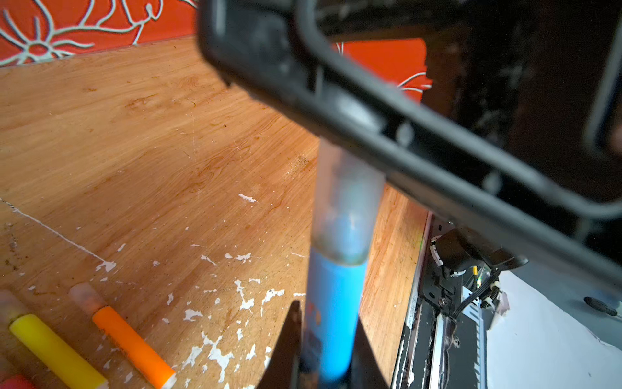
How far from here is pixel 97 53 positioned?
421 millimetres

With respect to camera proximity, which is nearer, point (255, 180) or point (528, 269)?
point (255, 180)

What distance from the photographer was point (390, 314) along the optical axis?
0.317 metres

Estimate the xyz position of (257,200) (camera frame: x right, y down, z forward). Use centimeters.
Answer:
(-9.5, 2.0, 35.2)

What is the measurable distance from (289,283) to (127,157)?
296mm

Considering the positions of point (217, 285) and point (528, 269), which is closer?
point (217, 285)

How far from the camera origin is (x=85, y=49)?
432 mm

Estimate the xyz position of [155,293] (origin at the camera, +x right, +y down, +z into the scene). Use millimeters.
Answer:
(-181, 111, 244)

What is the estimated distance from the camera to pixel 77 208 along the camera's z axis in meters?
0.266

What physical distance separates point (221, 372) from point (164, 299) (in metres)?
0.097

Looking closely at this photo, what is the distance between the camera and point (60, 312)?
21.3 cm

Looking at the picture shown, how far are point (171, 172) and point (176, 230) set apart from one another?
9.3cm

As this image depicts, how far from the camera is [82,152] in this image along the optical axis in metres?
0.306

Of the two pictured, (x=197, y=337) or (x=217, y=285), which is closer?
(x=197, y=337)

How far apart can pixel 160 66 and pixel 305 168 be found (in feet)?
1.209

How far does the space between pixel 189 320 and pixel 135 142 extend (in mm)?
267

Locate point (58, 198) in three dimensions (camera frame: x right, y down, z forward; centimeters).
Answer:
(-31.4, 1.3, 26.6)

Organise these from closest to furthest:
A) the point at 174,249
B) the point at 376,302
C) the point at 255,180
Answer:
the point at 174,249 < the point at 376,302 < the point at 255,180

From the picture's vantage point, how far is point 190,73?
477 mm

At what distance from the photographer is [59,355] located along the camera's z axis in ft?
0.628

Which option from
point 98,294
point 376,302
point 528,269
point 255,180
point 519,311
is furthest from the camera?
point 528,269

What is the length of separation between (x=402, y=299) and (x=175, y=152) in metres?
0.420

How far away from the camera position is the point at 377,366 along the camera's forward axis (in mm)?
71
